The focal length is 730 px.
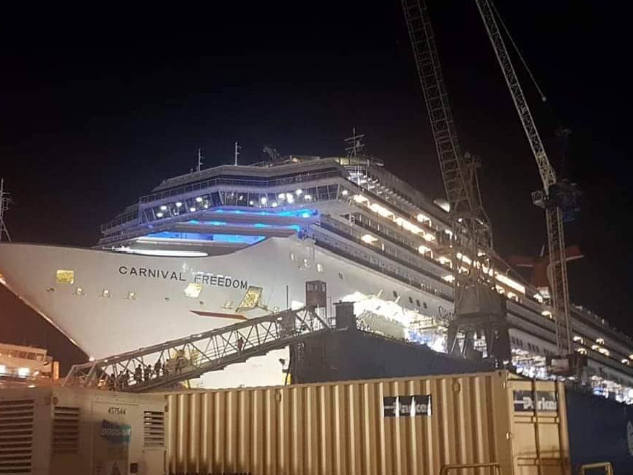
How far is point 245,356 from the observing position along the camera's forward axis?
30.4 meters

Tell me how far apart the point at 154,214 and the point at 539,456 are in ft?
117

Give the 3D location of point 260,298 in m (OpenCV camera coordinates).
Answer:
(-2.82, 3.08, 36.69)

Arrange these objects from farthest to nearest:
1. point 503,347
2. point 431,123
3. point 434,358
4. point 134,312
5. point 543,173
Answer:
point 543,173, point 431,123, point 503,347, point 434,358, point 134,312

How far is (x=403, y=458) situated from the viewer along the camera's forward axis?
36.1 feet

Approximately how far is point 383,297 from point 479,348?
822 cm

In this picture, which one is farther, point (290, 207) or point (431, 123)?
point (431, 123)

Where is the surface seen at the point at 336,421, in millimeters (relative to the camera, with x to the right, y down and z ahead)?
(313, 2891, 11513)

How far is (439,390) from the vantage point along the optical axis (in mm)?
10885

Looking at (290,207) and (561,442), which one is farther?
(290,207)

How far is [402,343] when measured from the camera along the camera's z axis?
36751mm

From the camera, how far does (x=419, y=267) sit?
2060 inches

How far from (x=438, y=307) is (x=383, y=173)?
10.7m

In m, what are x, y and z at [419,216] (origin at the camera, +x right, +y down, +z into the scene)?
(8.09, -1.62, 57.71)

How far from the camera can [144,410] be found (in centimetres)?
990

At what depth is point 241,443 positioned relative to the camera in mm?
12161

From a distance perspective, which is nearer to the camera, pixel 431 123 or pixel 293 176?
pixel 293 176

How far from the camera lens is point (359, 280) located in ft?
144

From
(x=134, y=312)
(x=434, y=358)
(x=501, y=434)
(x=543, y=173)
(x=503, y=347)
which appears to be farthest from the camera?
(x=543, y=173)

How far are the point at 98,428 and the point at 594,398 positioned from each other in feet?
111

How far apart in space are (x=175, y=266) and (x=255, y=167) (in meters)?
12.1

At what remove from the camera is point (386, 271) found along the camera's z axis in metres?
46.2

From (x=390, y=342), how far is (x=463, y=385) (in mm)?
24766
